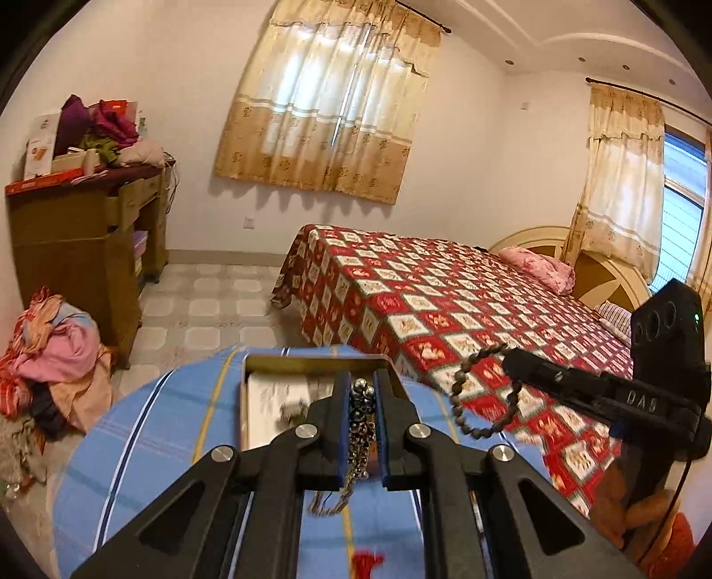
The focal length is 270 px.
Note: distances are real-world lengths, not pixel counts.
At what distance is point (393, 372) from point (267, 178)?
6.067 ft

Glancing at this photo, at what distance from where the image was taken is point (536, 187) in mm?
1937

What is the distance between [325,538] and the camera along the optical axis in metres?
0.187

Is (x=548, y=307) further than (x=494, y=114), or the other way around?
(x=494, y=114)

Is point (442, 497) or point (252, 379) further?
point (252, 379)

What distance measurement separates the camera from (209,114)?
1.330m

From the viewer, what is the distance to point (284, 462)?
65mm

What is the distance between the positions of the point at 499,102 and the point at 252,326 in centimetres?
322.0

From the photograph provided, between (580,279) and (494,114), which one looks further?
(494,114)

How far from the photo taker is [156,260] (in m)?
1.424

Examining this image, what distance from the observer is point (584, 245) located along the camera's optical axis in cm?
155.0

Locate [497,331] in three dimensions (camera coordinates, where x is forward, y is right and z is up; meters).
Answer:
(0.703, 0.390, -0.069)

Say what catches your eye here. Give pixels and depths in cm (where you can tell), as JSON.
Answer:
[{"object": "dark metallic bead necklace", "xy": [359, 434]}, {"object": "brown cabinet", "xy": [80, 249]}, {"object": "red checked cover", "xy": [467, 321], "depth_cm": 69.0}, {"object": "open gold tin box", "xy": [271, 396], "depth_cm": 32.2}]

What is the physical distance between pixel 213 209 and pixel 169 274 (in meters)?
0.577

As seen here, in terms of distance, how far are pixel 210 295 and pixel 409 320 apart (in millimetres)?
1405

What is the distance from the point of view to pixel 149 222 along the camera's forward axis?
1241 mm

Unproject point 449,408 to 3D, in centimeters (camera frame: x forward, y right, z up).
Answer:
(37.8, 13.6, -15.3)

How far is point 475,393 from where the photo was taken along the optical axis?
1.473 feet
